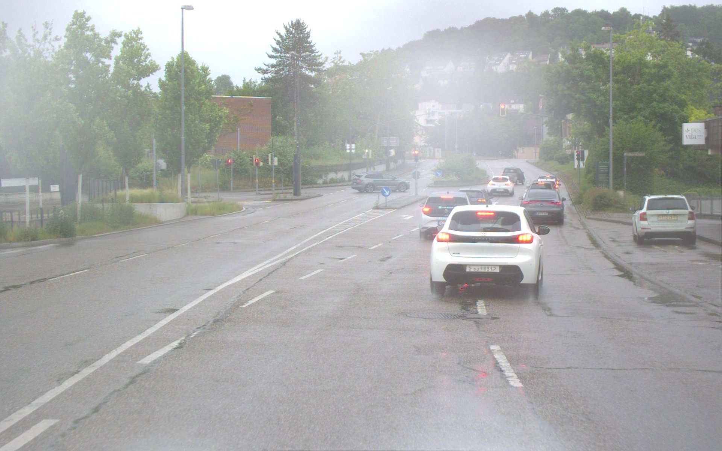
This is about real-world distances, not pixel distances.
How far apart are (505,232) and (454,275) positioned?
1005 millimetres

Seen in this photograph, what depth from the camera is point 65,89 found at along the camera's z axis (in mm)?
39470

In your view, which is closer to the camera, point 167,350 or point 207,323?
point 167,350

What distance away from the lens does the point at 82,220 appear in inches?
1499

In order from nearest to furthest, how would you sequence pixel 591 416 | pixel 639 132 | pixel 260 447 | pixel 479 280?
1. pixel 260 447
2. pixel 591 416
3. pixel 479 280
4. pixel 639 132

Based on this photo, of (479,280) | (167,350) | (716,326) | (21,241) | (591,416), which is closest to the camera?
(591,416)

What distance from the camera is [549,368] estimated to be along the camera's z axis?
11.9 metres

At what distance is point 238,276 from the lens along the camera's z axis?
75.8 feet

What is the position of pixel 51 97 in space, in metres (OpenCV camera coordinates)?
(-9.38, -3.74, 39.34)

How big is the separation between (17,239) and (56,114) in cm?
587

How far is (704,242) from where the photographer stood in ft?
123

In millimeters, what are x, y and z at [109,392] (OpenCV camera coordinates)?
(-1908, 1309, 9885)

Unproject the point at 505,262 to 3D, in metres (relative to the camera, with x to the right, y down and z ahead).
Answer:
(2.17, 0.61, 19.07)

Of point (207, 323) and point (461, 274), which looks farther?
point (461, 274)

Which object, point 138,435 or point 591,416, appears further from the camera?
point 591,416

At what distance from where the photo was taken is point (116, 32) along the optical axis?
145 ft

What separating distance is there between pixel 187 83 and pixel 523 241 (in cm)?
4500

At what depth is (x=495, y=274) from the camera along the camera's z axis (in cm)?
1907

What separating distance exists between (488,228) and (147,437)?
37.8 feet

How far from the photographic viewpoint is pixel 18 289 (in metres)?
19.8

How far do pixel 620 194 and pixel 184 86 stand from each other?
73.1 feet

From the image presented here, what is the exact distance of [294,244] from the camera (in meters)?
34.9

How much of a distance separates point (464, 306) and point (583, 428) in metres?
9.56
